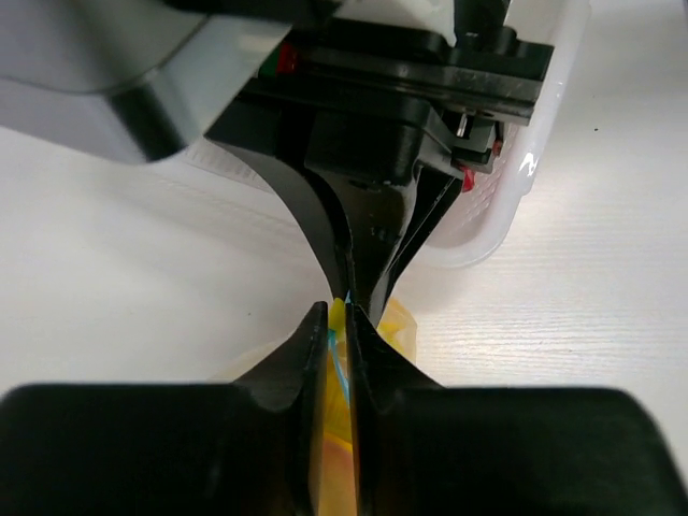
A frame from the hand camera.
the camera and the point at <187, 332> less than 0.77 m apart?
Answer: Yes.
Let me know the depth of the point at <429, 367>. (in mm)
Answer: 318 mm.
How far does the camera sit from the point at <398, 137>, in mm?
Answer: 79 mm.
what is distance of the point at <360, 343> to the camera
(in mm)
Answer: 106 mm.
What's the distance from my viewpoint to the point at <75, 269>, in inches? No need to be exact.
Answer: 15 in.
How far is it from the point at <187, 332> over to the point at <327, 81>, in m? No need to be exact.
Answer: 0.31 m.
